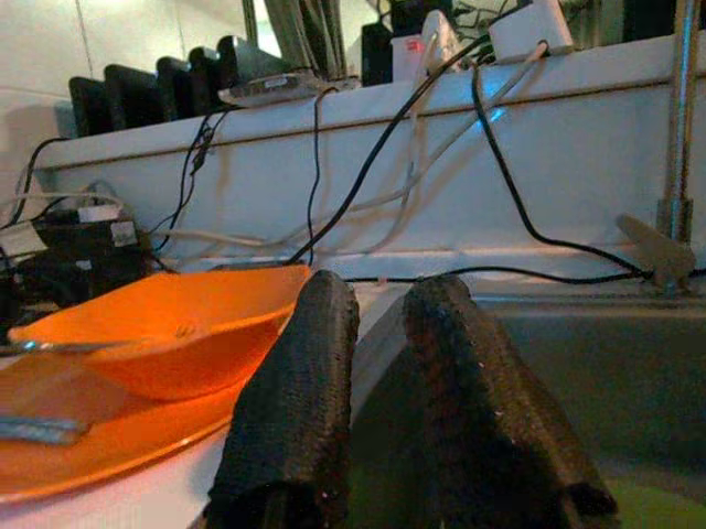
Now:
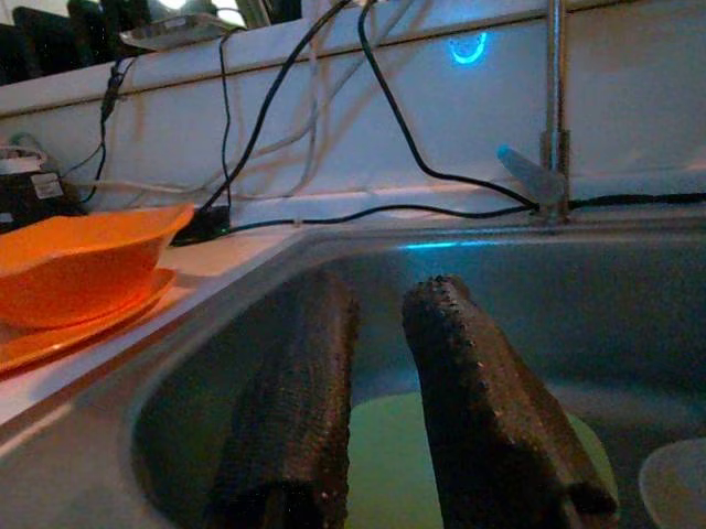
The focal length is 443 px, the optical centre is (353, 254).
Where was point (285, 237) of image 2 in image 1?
[372, 298]
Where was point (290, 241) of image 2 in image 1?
[382, 306]
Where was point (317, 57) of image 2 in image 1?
[417, 117]
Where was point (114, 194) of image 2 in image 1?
[187, 243]
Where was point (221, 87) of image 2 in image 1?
[311, 143]
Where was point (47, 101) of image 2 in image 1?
[131, 152]
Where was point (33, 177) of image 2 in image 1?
[112, 226]
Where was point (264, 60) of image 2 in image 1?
[359, 118]
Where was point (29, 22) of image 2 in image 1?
[119, 78]
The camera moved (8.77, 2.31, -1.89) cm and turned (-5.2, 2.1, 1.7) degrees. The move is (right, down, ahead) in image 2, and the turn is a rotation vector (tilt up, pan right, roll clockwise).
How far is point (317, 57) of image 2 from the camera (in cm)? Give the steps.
Same point in image 1: (417, 117)
Lens distortion: small
Corrected for the turn = (417, 117) rotated by (5.2, -2.1, -1.7) degrees = (398, 71)
Shift in x = 398 - 317 = 81 px
Pixels from centre = 398 - 353 = 45 px
Depth = (focal length · move right - pixels from centre · move ahead) / shift = (443 · 8.77 - 45 · (-1.89)) / 81 = (3885.11 - (-85.05)) / 81 = 3970.16 / 81 = 49.0 cm
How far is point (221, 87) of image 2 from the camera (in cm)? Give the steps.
Same point in image 1: (311, 143)
Lens distortion: small
Corrected for the turn = (311, 143) rotated by (5.2, -2.1, -1.7) degrees = (289, 100)
Shift in x = 289 - 221 = 68 px
Pixels from centre = 289 - 353 = -64 px
Depth = (focal length · move right - pixels from centre · move ahead) / shift = (443 · 8.77 - (-64) · (-1.89)) / 68 = (3885.11 - 120.96) / 68 = 3764.15 / 68 = 55.4 cm
